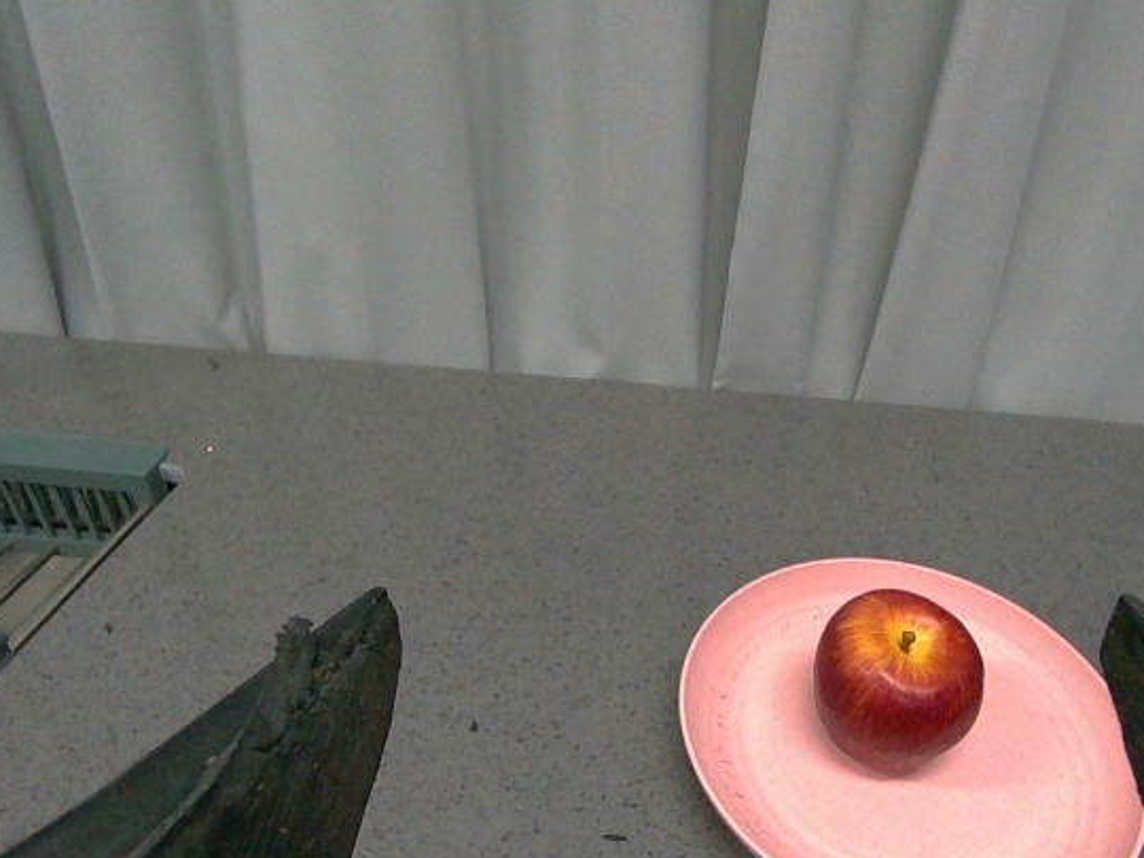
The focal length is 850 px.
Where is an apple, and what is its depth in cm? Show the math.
Location: (895, 659)
Edges: (817, 642), (973, 720)
Size in the image = sqrt((973 - 817)^2 + (720 - 642)^2) = 174 px
Actual size: about 7.7 cm
Distance from the camera = focal length * actual size / size in the image = 850 * 7.7 / 174 = 37.6 cm
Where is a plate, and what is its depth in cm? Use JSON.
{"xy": [1009, 839], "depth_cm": 38.7}
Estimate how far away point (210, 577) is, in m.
0.518
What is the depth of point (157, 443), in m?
0.638
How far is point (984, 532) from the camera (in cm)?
59.5
